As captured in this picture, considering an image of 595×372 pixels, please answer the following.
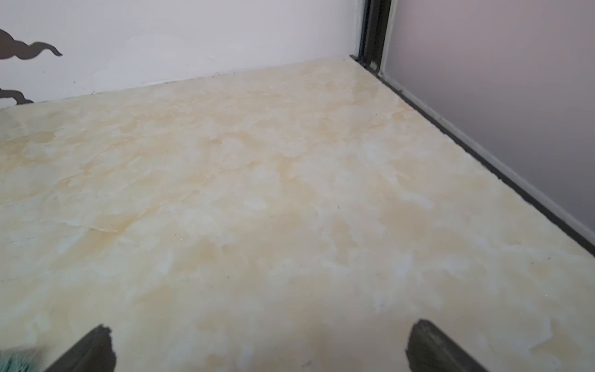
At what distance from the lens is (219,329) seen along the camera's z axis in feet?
0.595

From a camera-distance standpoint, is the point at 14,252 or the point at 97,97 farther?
the point at 97,97

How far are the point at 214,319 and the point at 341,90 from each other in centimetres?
30.8

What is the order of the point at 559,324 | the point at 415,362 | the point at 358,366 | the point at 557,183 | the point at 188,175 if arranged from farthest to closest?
the point at 557,183 → the point at 188,175 → the point at 559,324 → the point at 358,366 → the point at 415,362

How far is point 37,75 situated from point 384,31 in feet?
1.771

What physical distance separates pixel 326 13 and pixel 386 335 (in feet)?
1.524

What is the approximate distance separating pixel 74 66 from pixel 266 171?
0.372 meters

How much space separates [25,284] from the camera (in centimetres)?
19.5

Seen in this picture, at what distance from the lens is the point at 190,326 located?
0.182 metres

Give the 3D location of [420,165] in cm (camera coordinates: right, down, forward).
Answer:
(10.7, -1.9, 29.3)

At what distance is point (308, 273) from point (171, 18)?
41.4cm

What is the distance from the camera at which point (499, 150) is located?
0.365 meters

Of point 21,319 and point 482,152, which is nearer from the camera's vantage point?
point 21,319

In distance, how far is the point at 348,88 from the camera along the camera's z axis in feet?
1.329

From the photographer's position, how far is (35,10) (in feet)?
1.220

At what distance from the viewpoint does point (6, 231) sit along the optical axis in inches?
8.94

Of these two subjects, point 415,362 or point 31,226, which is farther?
point 31,226

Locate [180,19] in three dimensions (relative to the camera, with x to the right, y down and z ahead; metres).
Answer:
(-0.179, -0.237, 0.435)

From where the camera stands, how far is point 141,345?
0.568 feet

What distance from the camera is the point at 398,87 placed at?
1.680 feet

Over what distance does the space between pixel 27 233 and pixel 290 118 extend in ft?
0.873

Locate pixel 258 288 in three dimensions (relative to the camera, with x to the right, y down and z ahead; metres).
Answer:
(-0.026, 0.061, 0.201)

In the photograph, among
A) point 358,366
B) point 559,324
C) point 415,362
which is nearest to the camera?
point 415,362
